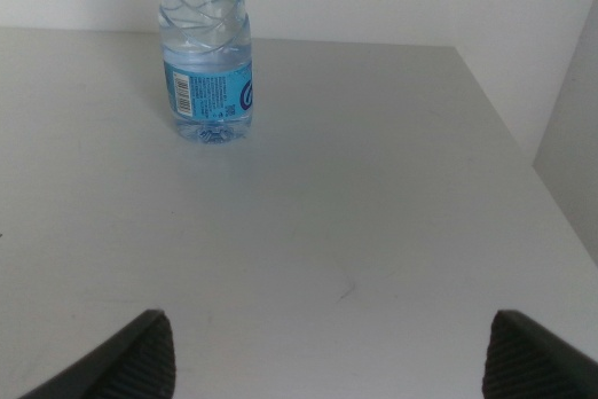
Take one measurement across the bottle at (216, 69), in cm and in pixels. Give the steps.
Physical size ≈ 6.5 cm
Opposite edges: (165, 73), (251, 68)
Size in pixels = √((251 - 165)² + (73 - 68)²) = 86 px
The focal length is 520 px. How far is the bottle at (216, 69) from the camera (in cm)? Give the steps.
Depth = focal length · physical size / size in pixels = 520 · 6.5 / 86 = 39.3 cm
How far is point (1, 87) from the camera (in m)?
0.481
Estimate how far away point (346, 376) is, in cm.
25.4
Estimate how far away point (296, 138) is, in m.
0.440
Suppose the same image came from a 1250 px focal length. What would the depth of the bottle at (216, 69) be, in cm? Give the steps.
Depth = focal length · physical size / size in pixels = 1250 · 6.5 / 86 = 94.5 cm
